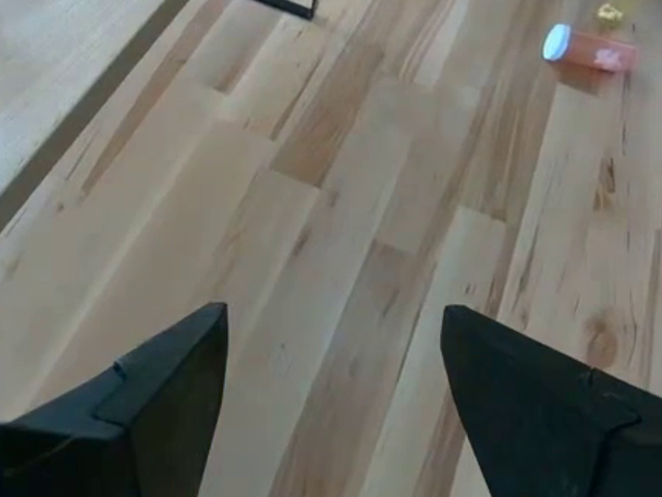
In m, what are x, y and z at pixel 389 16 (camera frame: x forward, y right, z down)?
(0.414, 0.048, -0.194)

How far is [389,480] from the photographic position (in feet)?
0.868

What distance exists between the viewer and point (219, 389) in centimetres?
9.5

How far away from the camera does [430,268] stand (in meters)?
0.320

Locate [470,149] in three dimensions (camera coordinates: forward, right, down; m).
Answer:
(0.365, 0.100, -0.072)

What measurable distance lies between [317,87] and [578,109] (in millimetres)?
204

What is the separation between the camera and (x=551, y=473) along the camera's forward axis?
72mm

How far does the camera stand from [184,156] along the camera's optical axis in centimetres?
33.2

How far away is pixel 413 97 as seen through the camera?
1.244ft

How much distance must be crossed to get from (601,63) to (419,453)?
340 mm

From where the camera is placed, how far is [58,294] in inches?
11.12

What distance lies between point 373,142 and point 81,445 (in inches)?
12.97

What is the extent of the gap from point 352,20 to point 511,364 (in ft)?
1.265

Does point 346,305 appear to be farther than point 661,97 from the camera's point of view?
No

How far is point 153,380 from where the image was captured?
0.223ft

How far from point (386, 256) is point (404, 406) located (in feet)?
0.302

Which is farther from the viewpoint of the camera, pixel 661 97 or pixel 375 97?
pixel 661 97

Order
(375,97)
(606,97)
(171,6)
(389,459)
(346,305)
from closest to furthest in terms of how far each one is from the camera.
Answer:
(171,6)
(389,459)
(346,305)
(375,97)
(606,97)

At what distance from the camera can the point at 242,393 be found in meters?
0.273

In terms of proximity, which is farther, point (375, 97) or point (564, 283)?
point (375, 97)

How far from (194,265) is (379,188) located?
0.134 meters

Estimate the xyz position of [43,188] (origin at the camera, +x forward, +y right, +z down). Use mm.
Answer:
(308, -187, -39)

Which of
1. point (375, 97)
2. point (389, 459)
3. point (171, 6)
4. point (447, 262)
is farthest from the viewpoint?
point (375, 97)
